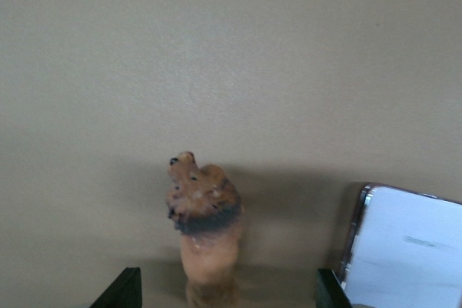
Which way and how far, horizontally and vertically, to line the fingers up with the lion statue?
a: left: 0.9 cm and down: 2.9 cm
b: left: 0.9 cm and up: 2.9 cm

b: left: 0.9 cm and up: 2.9 cm

